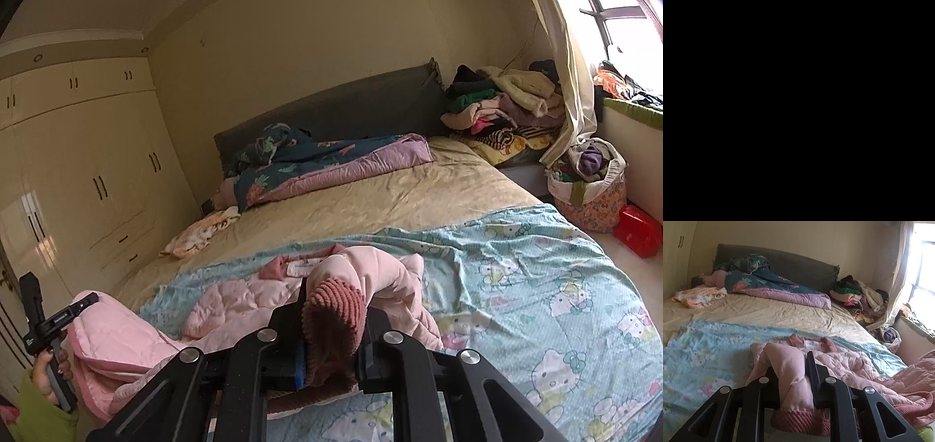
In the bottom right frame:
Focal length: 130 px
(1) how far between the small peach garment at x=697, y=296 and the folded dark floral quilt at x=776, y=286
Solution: 802 millimetres.
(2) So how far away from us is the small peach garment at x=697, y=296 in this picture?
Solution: 728 millimetres.
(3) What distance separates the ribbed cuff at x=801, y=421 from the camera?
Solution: 60 millimetres.
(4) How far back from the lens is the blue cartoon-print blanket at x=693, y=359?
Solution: 335 millimetres.
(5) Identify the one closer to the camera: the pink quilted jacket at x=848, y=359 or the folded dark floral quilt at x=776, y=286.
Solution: The pink quilted jacket.
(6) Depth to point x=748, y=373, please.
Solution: 382 millimetres.
